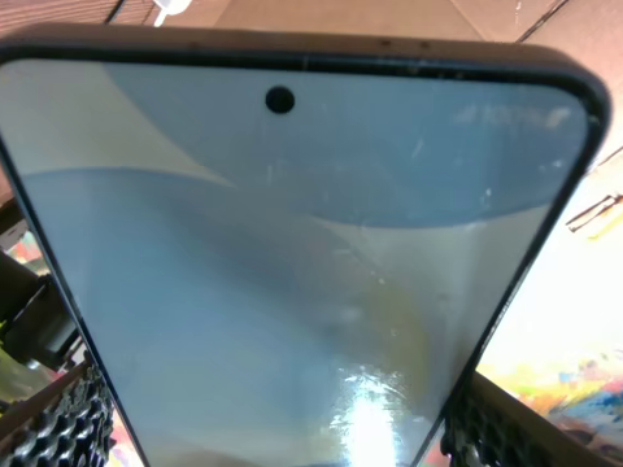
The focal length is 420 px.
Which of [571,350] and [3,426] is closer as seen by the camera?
[3,426]

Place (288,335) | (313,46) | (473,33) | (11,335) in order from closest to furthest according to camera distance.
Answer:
(313,46) → (288,335) → (11,335) → (473,33)

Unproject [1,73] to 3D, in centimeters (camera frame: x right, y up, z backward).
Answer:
(-3.9, 2.0, -5.0)

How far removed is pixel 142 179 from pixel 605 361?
4.667 feet

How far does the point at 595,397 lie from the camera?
1241mm

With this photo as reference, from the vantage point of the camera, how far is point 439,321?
3.03 inches

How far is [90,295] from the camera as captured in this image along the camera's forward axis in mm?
73

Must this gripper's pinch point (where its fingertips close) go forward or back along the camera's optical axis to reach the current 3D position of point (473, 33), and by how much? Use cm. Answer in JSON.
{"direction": "forward", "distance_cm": 69.5}

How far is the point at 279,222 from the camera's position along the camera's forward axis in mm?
65

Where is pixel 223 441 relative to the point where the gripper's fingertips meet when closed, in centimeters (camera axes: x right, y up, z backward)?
(-1.5, -1.6, -0.4)

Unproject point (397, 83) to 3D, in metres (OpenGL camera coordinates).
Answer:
(0.011, 0.019, -0.053)

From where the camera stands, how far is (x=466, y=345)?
0.080 m

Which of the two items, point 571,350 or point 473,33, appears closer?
point 473,33

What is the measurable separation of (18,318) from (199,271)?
44.3 cm

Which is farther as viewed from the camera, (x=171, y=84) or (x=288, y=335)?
(x=288, y=335)

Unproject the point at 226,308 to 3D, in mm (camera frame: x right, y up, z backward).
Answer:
(-15, -13, -75)

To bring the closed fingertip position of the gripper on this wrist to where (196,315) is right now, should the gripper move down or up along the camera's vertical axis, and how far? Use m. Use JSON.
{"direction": "up", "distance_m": 0.019}

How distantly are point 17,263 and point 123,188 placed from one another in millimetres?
474

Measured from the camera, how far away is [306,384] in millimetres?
87

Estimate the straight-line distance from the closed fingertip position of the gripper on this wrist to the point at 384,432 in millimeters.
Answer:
25

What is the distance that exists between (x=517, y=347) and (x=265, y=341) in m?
1.270

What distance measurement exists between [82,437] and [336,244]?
0.196ft

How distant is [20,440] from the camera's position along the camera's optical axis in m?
0.058

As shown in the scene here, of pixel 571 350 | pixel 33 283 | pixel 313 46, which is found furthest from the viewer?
pixel 571 350

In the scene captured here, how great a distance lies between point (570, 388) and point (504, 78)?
4.772 ft

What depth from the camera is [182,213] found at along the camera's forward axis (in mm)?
64

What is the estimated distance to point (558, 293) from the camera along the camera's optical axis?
3.522 ft
